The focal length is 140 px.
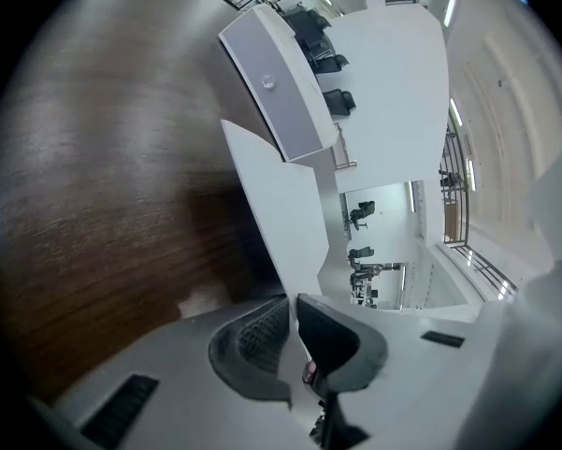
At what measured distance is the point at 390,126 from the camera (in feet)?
5.44

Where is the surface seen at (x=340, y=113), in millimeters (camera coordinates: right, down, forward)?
(955, -1841, 1853)

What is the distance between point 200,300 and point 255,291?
0.06 metres

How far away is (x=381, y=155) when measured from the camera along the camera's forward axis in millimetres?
1897

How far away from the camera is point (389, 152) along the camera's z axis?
1811 mm

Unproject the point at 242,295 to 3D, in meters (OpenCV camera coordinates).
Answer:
(-0.040, 0.071, 0.133)

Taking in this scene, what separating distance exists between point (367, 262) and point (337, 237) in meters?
5.76

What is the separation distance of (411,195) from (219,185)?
5.51 m

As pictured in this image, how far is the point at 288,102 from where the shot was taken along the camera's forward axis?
153mm

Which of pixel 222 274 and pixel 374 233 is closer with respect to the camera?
pixel 222 274

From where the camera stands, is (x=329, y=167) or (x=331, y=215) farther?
(x=329, y=167)

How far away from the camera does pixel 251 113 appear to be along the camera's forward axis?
0.16 meters

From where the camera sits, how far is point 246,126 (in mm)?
157

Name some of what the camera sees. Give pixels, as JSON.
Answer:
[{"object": "box", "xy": [273, 82]}, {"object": "leaf", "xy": [279, 213]}]

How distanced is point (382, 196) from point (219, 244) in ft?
18.23

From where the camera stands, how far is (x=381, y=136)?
178.9 centimetres

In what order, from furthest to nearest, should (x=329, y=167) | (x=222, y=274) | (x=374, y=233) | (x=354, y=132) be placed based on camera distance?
1. (x=374, y=233)
2. (x=354, y=132)
3. (x=329, y=167)
4. (x=222, y=274)

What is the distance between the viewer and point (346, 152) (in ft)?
6.69
